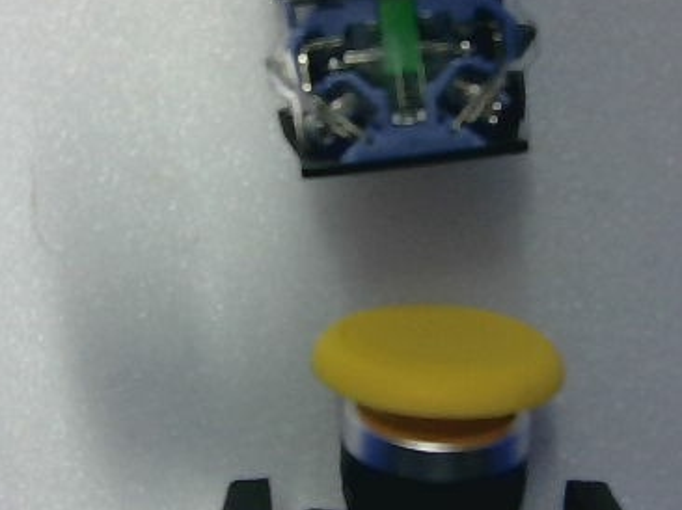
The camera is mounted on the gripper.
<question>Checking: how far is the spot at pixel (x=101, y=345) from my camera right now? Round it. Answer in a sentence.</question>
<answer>The z-distance from the camera to the spot at pixel (x=101, y=345) is 16 centimeters.</answer>
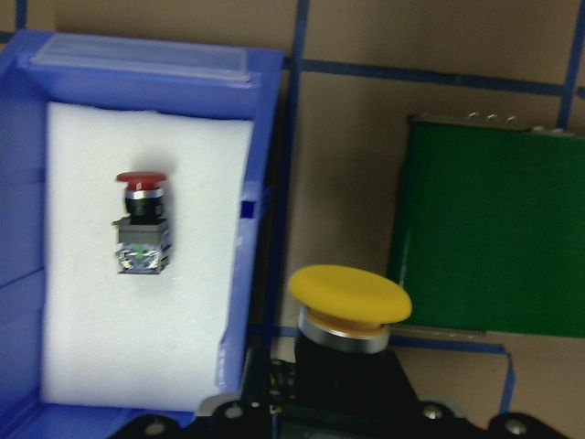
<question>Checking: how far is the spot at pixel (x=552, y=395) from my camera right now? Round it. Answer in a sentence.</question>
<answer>The z-distance from the camera to the spot at pixel (x=552, y=395) is 41 centimeters.</answer>
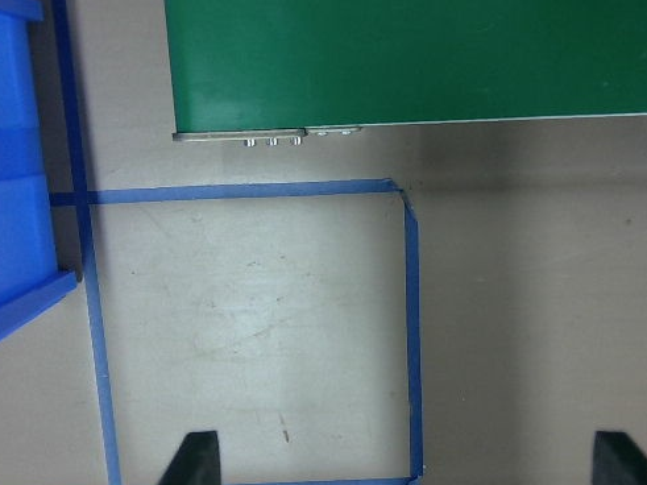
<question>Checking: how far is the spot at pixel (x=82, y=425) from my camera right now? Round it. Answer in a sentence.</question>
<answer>The z-distance from the camera to the spot at pixel (x=82, y=425) is 49 centimeters.</answer>
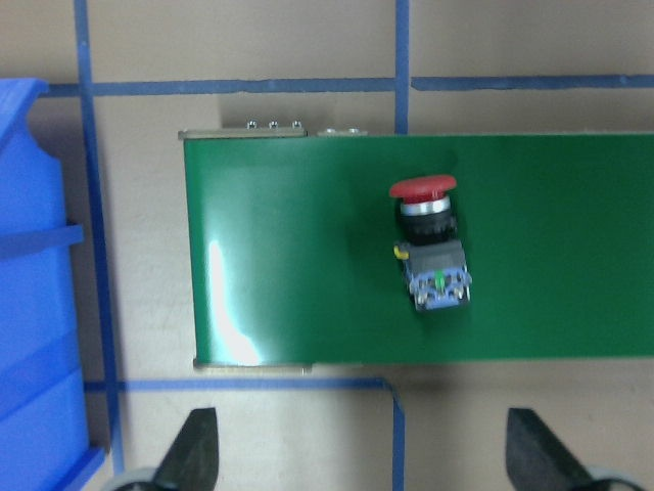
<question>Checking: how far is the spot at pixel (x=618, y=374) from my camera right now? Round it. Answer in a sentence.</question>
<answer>The z-distance from the camera to the spot at pixel (x=618, y=374) is 39 centimeters.</answer>
